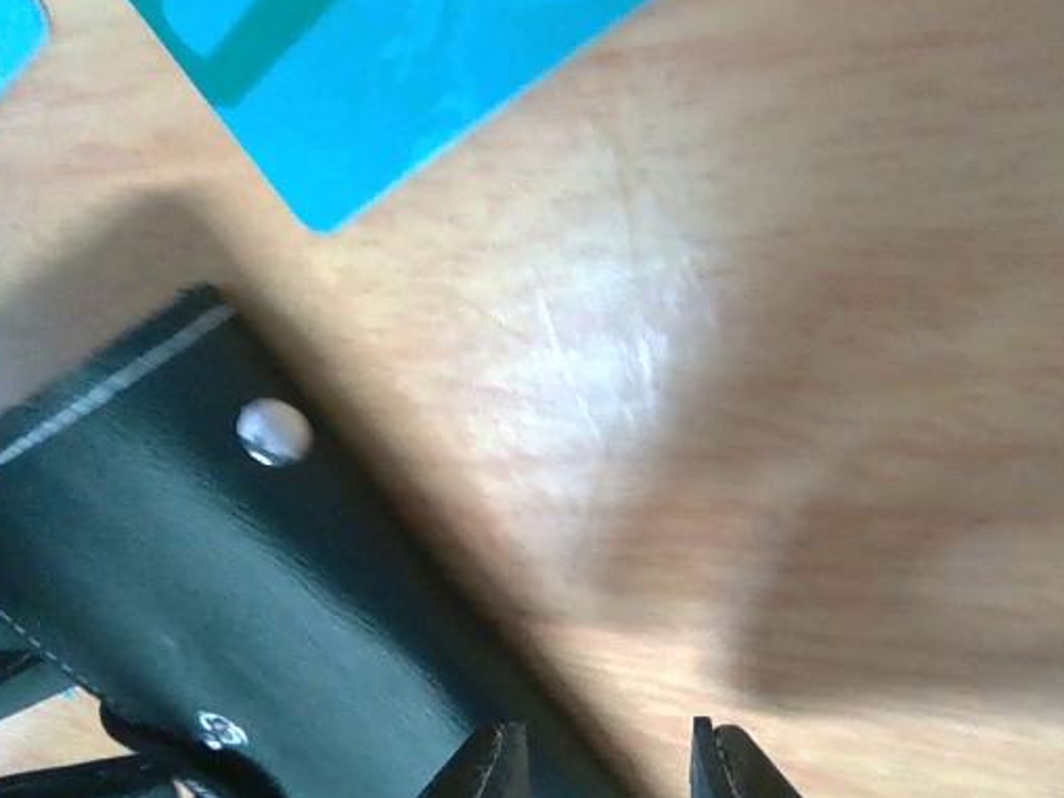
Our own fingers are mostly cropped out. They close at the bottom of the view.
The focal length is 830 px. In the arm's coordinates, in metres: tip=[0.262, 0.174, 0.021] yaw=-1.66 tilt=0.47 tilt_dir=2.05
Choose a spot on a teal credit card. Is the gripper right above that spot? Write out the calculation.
Teal credit card: pixel (342, 82)
Spot straight below the gripper: (650, 680)
Error right in the picture ≈ -0.028 m
Error up in the picture ≈ 0.070 m
Picture right, in the arm's axes = (cos(yaw), sin(yaw)) = (cos(-1.66), sin(-1.66)) = (-0.089, -0.996)
Picture up, in the arm's axes = (-sin(yaw), cos(yaw)) = (0.996, -0.089)
Move = error right * picture right + error up * picture up = -0.028 * (-0.089, -0.996) + 0.070 * (0.996, -0.089) = (0.072, 0.022) m
Target = tip + move = (0.262, 0.174) + (0.072, 0.022) = (0.334, 0.196) m
Length of the move = sqrt(0.072^2 + 0.022^2) = 0.075 m
Lined up (within 0.02 m)? 0.075 >= 0.02, so no
